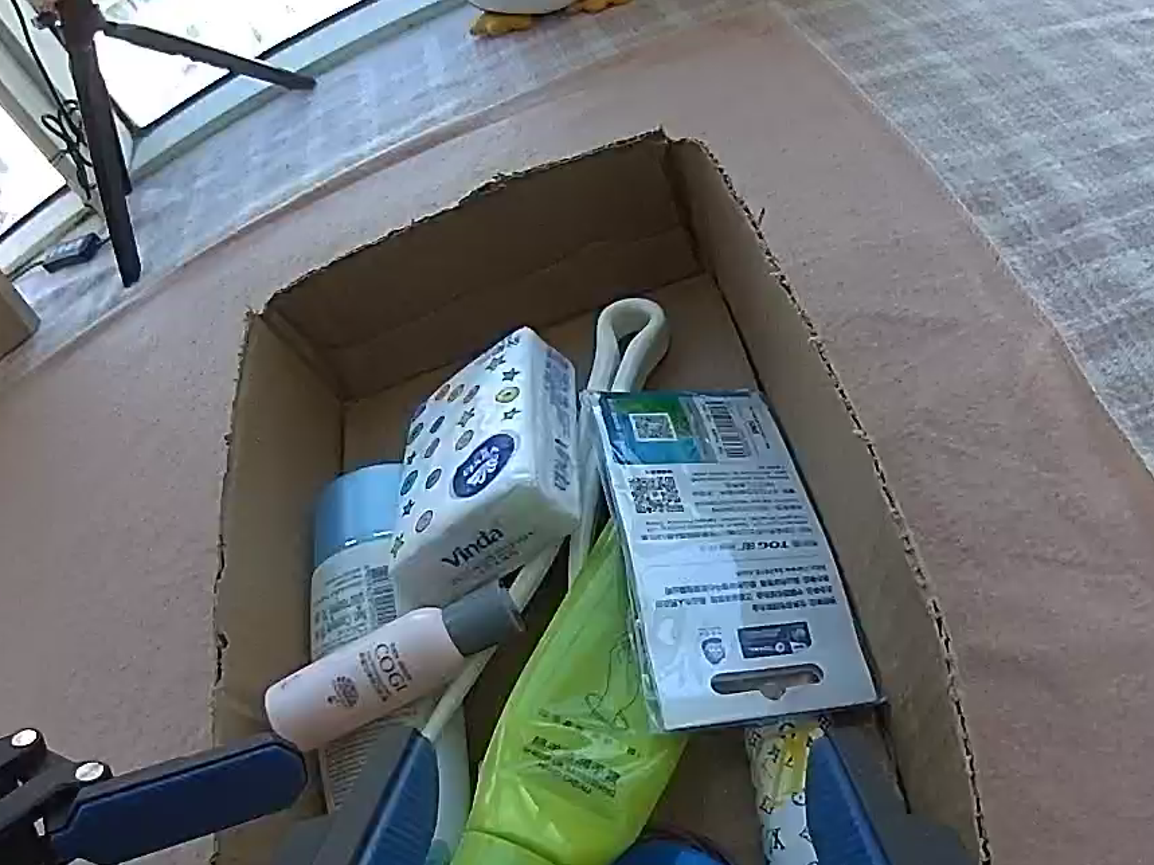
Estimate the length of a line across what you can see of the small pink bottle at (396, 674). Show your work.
Actual span ≈ 2.0 cm
Edge pixels: (374, 632), (412, 703)
Span in pixels = sqrt((412 - 374)^2 + (703 - 632)^2) = 81 px
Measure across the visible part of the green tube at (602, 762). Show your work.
Actual span ≈ 4.1 cm
Edge pixels: (503, 710), (661, 794)
Span in pixels = sqrt((661 - 503)^2 + (794 - 710)^2) = 179 px
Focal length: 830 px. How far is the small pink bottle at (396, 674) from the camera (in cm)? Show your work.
Depth = focal length * actual span / span in pixels = 830 * 2.0 / 81 = 20.5 cm
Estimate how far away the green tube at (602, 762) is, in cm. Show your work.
Depth = focal length * actual span / span in pixels = 830 * 4.1 / 179 = 19.0 cm
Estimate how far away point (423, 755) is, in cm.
11.1
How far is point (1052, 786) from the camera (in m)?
0.188
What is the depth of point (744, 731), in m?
0.214
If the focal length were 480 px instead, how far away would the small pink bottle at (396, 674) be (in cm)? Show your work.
Depth = focal length * actual span / span in pixels = 480 * 2.0 / 81 = 11.9 cm
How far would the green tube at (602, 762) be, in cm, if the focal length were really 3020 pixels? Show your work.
Depth = focal length * actual span / span in pixels = 3020 * 4.1 / 179 = 69.2 cm
